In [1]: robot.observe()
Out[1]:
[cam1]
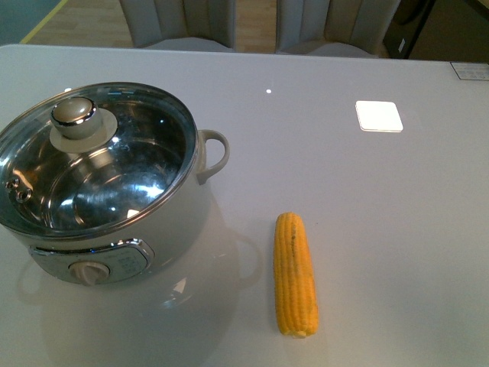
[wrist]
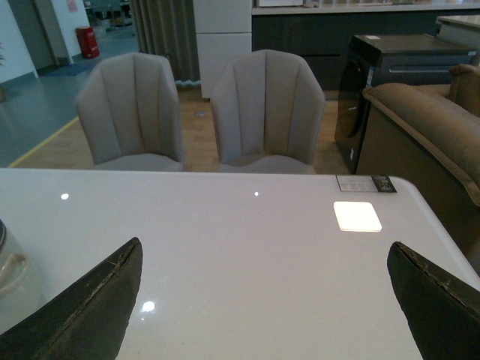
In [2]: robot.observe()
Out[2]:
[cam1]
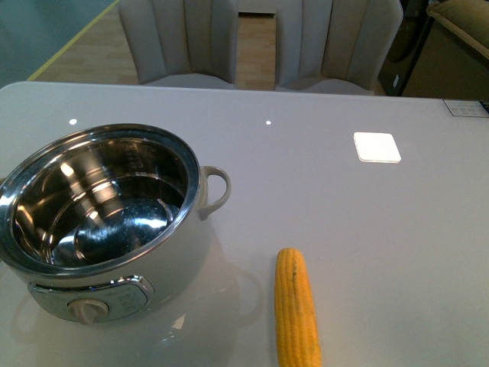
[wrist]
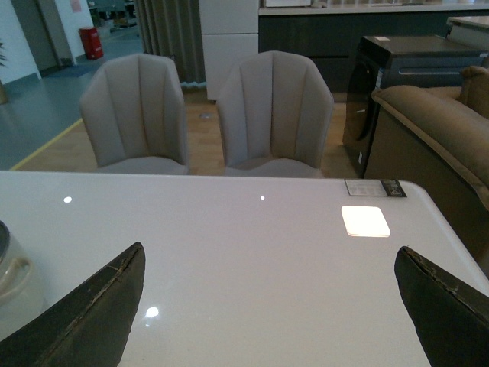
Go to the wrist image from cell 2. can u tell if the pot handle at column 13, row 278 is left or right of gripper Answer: Left.
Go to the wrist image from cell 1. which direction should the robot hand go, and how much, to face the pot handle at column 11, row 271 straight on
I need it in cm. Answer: 30.7 cm left, then 22.3 cm down.
